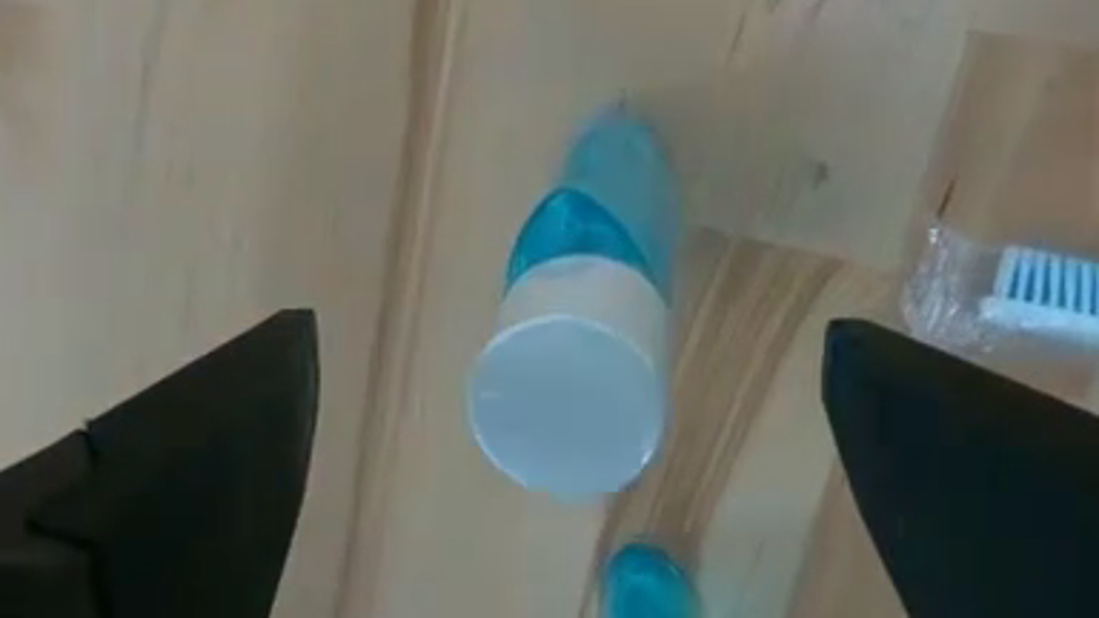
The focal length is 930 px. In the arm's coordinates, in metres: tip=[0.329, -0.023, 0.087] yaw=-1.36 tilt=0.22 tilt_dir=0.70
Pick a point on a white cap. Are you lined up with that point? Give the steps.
White cap: at (573, 370)
Spot straight below the gripper: (574, 353)
Gap right in the picture: about 0.000 m
Gap up in the picture: about 0.001 m
Picture right, in the arm's axes = (cos(yaw), sin(yaw)) = (cos(-1.36), sin(-1.36)) = (0.209, -0.978)
Picture up, in the arm's axes = (-sin(yaw), cos(yaw)) = (0.978, 0.209)
Move = gap right * picture right + gap up * picture up = 0.000 * (0.209, -0.978) + 0.001 * (0.978, 0.209) = (0.001, 0.000) m
New position = tip + move = (0.329, -0.023) + (0.001, 0.000) = (0.330, -0.023) m
Length of the move = sqrt(0.001^2 + 0.000^2) = 0.001 m
Lined up (within 0.02 m)? 0.001 < 0.02, so yes
